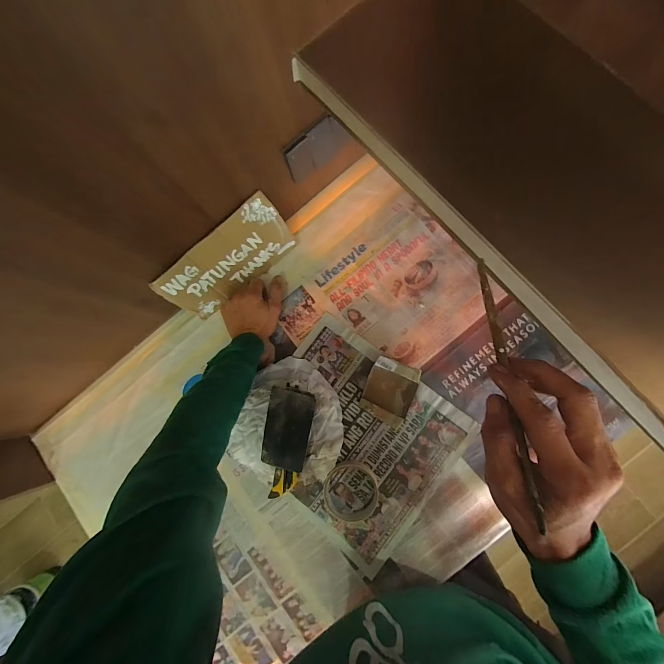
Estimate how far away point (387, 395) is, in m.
0.488
